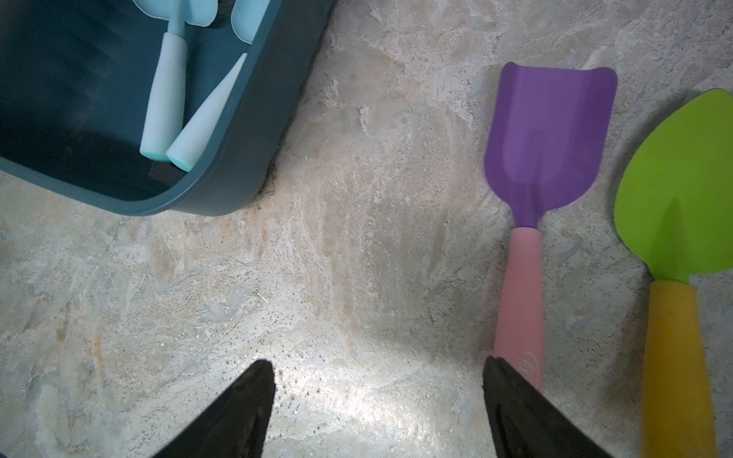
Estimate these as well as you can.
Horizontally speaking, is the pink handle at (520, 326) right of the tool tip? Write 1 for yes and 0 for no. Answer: 1
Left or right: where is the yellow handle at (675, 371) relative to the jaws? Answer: right
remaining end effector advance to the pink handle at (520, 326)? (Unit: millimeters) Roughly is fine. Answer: about 40 millimeters
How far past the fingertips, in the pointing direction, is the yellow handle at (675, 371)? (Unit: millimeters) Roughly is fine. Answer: about 22 millimeters
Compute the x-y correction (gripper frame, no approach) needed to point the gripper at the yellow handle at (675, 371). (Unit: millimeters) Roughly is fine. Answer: right: 149 millimeters, down: 28 millimeters
